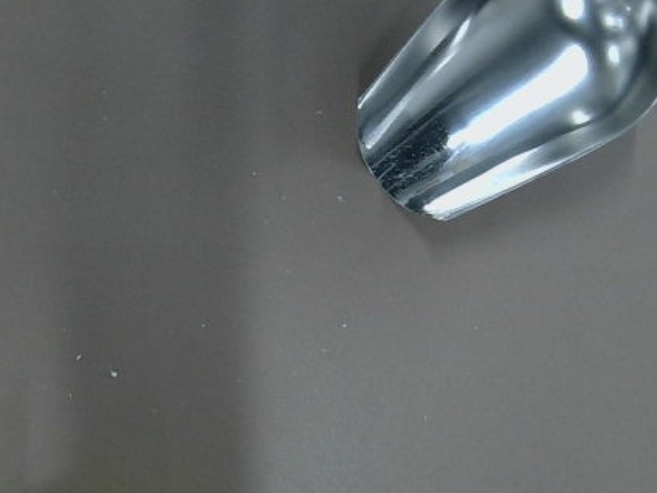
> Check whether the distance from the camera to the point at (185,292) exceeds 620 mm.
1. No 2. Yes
1
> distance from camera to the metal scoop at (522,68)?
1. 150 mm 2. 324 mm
2
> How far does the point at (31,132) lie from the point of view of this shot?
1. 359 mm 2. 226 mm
1
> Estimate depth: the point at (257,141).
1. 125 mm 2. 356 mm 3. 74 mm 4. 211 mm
2
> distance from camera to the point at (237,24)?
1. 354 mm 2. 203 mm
1
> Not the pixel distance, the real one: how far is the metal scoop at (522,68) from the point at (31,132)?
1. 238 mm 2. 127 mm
1
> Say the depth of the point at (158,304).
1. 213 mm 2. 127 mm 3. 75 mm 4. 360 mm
4
